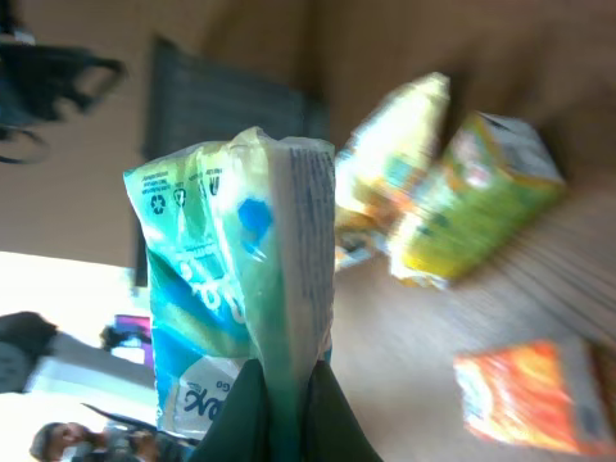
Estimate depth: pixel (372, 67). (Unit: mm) Close to 540 mm.
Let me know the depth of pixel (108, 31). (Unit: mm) Around 835 mm.
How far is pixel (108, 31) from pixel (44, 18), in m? Roughly 0.119 m.
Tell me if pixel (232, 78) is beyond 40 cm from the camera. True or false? true
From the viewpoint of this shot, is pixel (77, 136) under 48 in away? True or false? true
